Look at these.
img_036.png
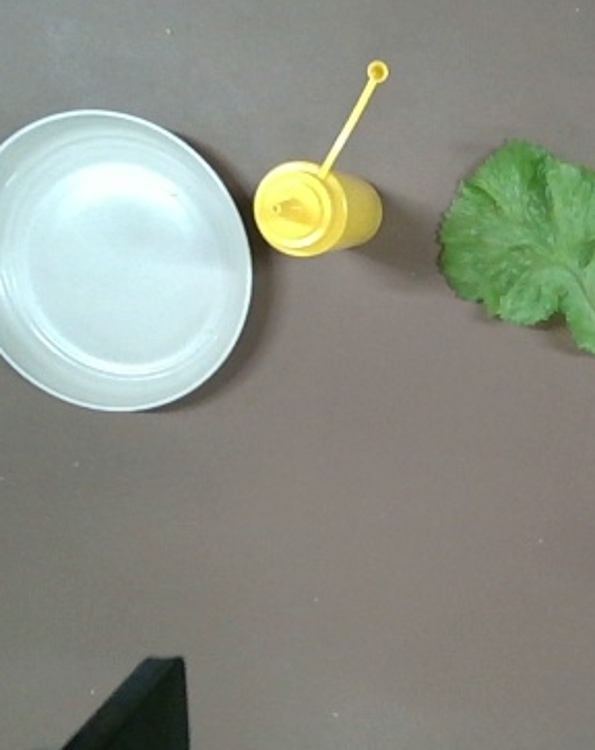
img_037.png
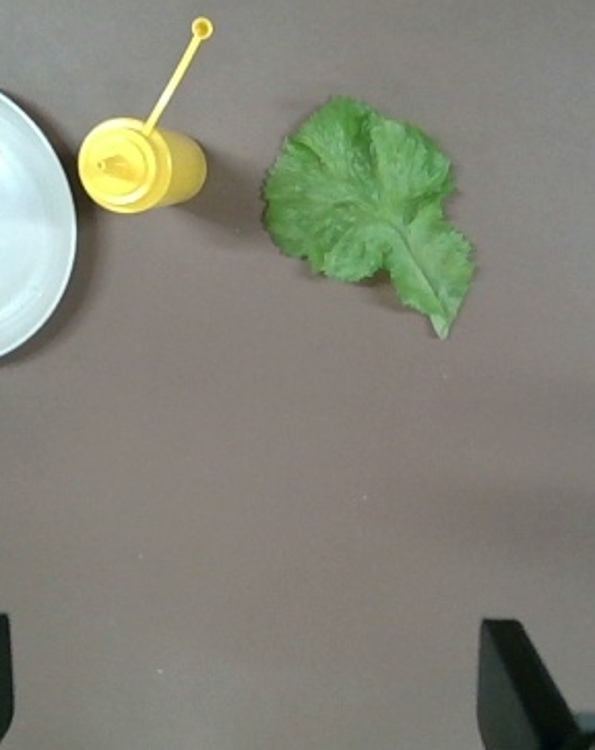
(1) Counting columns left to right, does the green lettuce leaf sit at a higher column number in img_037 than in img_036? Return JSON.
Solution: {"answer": "no"}
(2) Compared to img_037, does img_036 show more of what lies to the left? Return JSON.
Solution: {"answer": "yes"}
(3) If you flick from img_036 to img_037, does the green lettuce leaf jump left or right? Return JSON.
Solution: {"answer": "left"}
